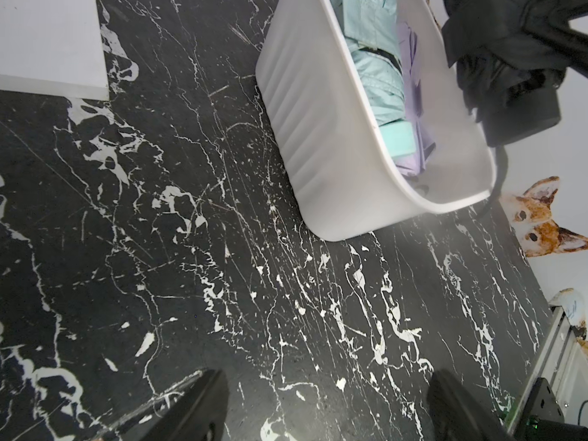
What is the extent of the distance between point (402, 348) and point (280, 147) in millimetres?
243

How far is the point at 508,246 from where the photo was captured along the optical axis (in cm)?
49.0

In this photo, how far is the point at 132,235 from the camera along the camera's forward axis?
22.5cm

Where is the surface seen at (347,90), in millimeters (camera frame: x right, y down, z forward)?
(37, -83, 194)

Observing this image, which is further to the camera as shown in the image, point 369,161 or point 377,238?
point 377,238

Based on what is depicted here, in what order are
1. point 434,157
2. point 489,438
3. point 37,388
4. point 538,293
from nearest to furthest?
point 489,438 → point 37,388 → point 434,157 → point 538,293

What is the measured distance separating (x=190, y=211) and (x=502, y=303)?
1.567ft

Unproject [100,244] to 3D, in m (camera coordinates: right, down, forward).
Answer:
(-0.130, 0.015, 0.215)

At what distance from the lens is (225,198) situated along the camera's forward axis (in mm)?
266

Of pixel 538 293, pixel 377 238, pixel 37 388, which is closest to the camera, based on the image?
pixel 37 388

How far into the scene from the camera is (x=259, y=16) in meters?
0.358

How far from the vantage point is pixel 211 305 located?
23.3cm

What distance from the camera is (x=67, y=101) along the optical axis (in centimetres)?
23.3

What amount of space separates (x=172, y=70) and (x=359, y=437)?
35.7 centimetres

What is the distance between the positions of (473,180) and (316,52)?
177 millimetres

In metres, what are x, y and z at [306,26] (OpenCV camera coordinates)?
(0.011, -0.140, 0.223)

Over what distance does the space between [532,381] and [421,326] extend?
259 millimetres

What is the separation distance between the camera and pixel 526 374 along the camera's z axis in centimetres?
40.1

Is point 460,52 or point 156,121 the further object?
point 156,121

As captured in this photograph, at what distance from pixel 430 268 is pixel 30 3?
0.443 meters

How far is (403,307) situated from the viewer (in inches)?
12.74

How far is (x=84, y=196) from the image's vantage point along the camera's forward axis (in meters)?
0.219

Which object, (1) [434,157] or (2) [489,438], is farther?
(1) [434,157]
